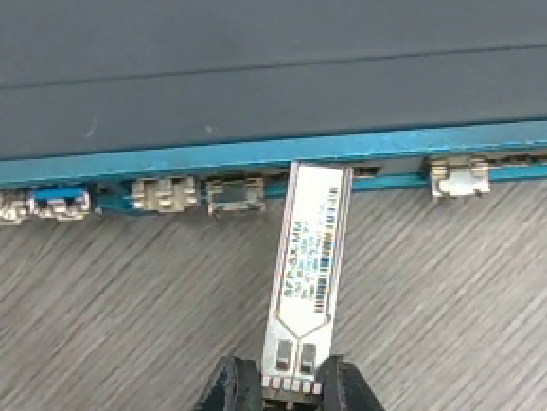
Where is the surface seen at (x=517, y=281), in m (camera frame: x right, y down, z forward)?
(0.064, 0.020, 0.191)

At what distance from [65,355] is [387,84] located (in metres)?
0.107

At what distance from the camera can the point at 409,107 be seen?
0.523 feet

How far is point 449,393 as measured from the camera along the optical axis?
18.5cm

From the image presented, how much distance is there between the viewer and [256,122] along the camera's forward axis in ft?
0.527

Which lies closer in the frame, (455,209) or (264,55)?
(264,55)

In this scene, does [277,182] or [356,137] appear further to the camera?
[277,182]

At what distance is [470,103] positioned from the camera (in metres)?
0.159

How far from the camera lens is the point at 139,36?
0.167 metres

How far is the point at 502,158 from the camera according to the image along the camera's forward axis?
0.168 metres

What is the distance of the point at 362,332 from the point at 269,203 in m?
0.042

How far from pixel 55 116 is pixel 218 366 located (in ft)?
0.217

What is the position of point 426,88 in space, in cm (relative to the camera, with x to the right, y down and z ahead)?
(3.3, -2.5, 16.0)

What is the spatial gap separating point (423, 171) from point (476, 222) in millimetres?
21

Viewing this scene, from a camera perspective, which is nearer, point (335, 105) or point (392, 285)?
point (335, 105)

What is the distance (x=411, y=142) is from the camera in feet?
0.518

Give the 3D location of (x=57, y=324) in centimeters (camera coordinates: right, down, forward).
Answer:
(-5.7, 3.2, 19.6)

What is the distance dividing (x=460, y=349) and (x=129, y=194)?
0.092 m

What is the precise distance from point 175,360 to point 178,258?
2.7 centimetres

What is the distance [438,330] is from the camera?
7.45 inches

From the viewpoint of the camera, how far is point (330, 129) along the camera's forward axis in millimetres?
159
